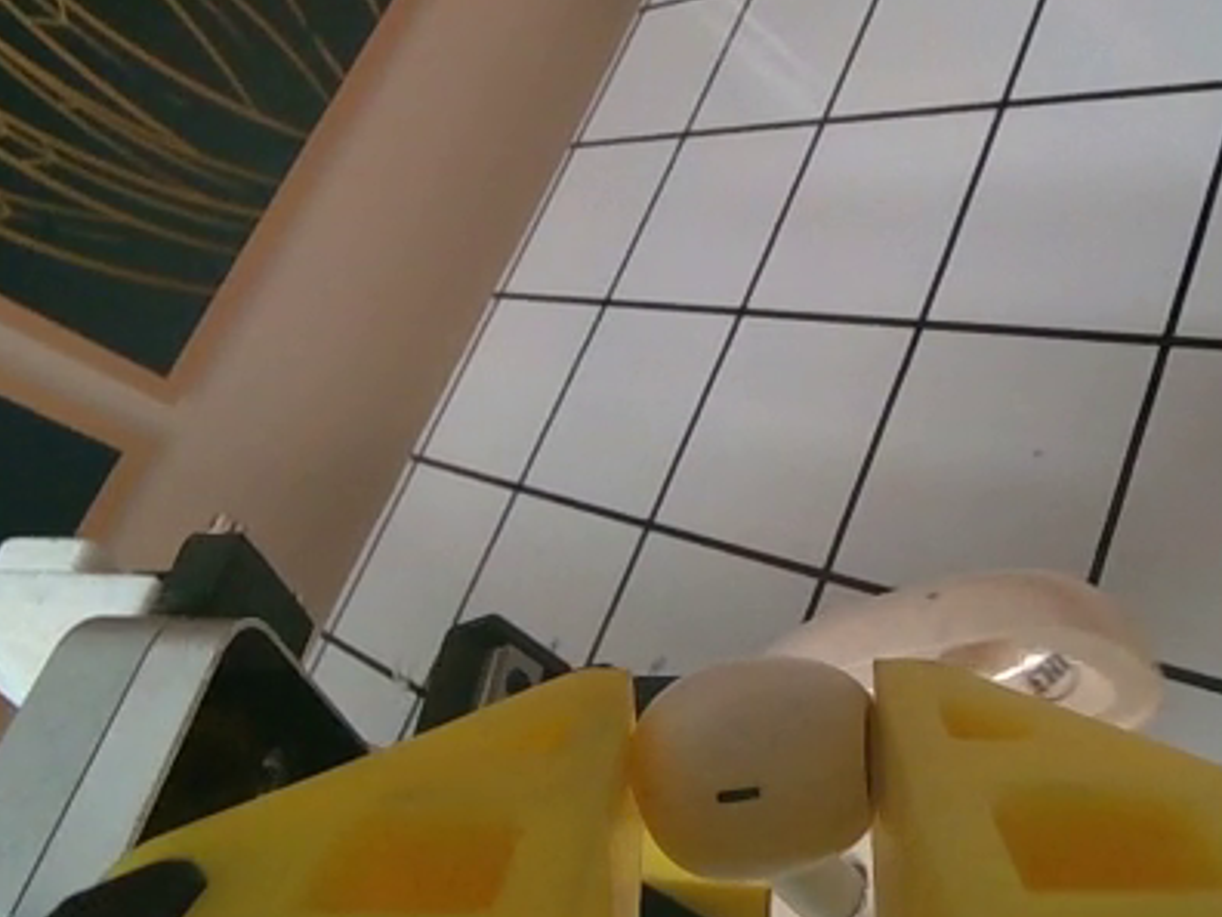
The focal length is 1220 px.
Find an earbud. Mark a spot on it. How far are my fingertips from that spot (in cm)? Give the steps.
Where the fingertips would meet: pixel (751, 734), depth ≈ 9.3 cm
Earbud: pixel (748, 767), depth ≈ 8.7 cm
Forward = object depth - fingertip depth = 8.7 - 9.3 = -0.6 cm
Right of the fingertips ≈ 0.0 cm
Down from the fingertips ≈ 0.0 cm
Total distance = √(forward² + right² + down²) = √((-0.6)² + 0.0² + 0.0²) = 0.6 cm
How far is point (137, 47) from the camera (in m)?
0.637
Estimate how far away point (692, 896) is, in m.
0.160
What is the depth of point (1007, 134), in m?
0.481
